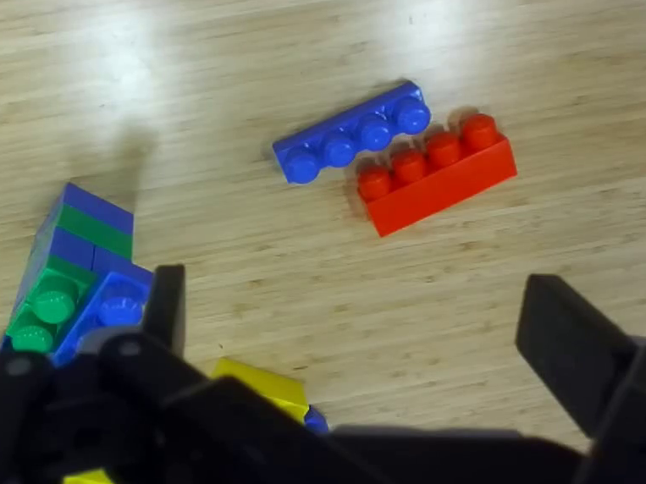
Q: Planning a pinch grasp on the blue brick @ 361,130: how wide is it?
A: 1.4 in.
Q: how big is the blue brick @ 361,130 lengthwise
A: 4.8 in.
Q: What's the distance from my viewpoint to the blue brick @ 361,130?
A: 19.3 in.
